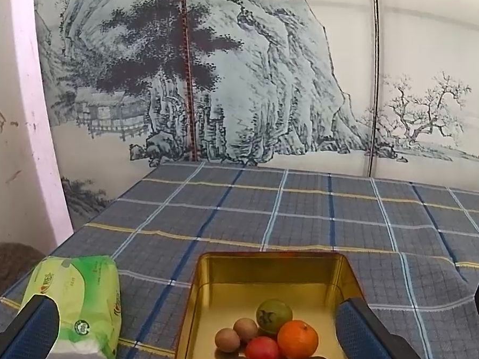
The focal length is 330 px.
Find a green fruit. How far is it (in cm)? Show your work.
Location: (273, 311)
Endpoints: (259, 328), (285, 303)
Size in the image = √((285 - 259)² + (328 - 303)²) = 36 px
Actual size ≈ 3.6 cm
Distance = focal length × actual size / size in the image = 330 × 3.6 / 36 = 33.0 cm
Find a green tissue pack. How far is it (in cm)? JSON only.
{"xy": [83, 287], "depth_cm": 31.2}
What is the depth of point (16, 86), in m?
0.929
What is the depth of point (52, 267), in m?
0.337
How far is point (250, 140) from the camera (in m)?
0.868
